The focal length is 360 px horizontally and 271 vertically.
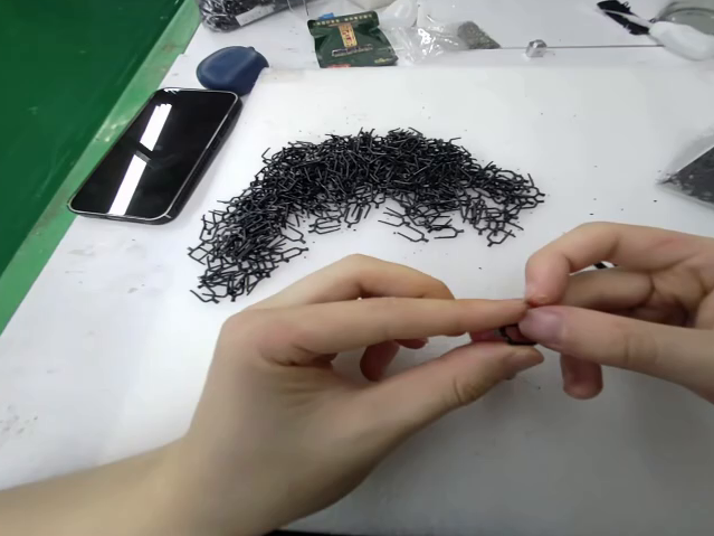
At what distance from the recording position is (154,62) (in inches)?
13.62

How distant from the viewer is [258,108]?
266 millimetres

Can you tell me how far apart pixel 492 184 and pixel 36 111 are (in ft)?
6.111

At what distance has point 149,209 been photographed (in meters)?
0.250

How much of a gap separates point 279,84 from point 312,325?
0.287 m

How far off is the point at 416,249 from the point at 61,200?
279mm

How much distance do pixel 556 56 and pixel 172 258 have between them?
0.396 meters

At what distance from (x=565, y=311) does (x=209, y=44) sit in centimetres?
45.9

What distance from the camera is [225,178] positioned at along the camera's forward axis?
0.240m

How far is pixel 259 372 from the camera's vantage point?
0.361 feet

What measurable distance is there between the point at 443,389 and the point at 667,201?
0.212 metres

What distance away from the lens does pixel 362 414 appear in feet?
0.365

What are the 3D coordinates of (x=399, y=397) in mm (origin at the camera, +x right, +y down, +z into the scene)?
(13, 50, 113)

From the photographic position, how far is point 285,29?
13.46 inches

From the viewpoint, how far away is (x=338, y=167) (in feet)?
0.730

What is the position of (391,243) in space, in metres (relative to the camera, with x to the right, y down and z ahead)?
(0.021, -0.020, 0.209)

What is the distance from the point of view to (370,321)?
0.111 meters

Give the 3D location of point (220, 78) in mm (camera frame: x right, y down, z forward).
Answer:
(-119, -217, 288)
